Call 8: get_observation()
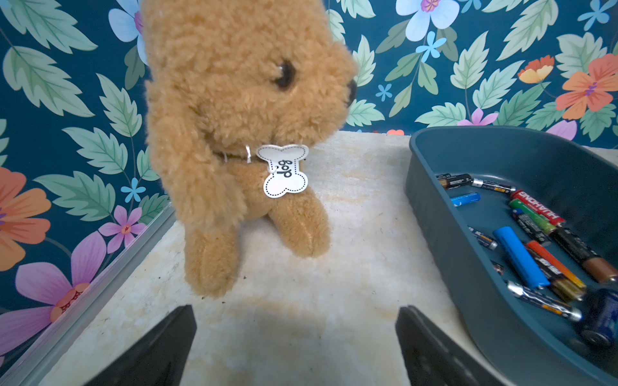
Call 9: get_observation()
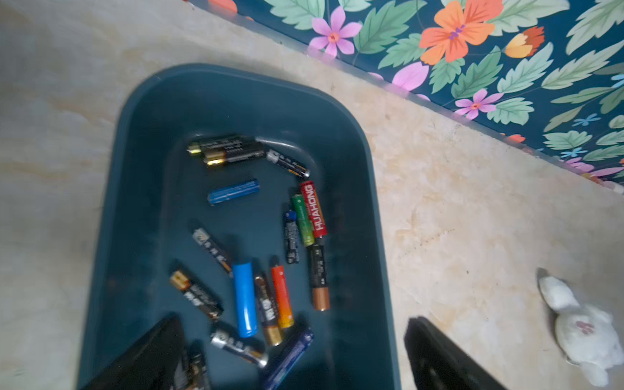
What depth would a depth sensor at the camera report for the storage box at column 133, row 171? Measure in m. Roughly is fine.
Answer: 0.14 metres
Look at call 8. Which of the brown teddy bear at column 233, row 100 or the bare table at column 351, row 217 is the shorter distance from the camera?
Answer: The brown teddy bear
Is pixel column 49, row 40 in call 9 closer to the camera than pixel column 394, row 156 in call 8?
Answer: Yep
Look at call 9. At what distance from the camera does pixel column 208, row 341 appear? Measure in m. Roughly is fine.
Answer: 0.17 metres
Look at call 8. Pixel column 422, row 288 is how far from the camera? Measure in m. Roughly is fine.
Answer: 0.19 metres
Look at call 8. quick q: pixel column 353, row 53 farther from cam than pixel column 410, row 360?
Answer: Yep
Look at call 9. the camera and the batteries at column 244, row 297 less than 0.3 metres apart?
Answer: Yep
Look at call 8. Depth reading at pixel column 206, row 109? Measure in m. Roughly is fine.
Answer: 0.13 metres
